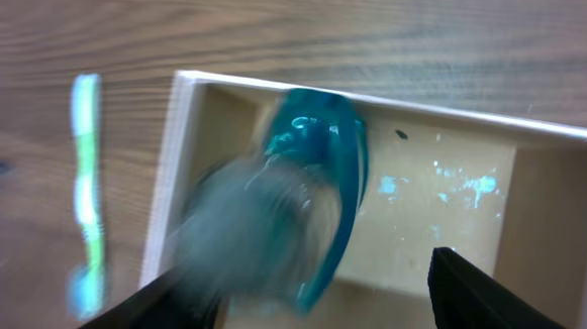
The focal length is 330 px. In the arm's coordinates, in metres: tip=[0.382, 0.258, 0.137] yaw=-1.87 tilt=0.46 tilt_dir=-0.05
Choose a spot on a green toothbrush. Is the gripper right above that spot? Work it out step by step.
Green toothbrush: at (86, 293)
Going straight down, the gripper lands at: (345, 198)
Error right in the image: about -0.208 m
Error up in the image: about -0.082 m
Image right, in the arm's axes = (cos(yaw), sin(yaw)) = (cos(-1.87), sin(-1.87)) = (-0.295, -0.956)
Image up, in the arm's axes = (-sin(yaw), cos(yaw)) = (0.956, -0.295)
Move = error right * image right + error up * image up = -0.208 * (-0.295, -0.956) + (-0.082) * (0.956, -0.295) = (-0.017, 0.223) m
Goal = tip + move = (0.382, 0.258) + (-0.017, 0.223) = (0.365, 0.481) m
Distance to move = sqrt((-0.017)^2 + 0.223^2) = 0.224 m
Lined up (within 0.02 m)? 0.224 >= 0.02, so no
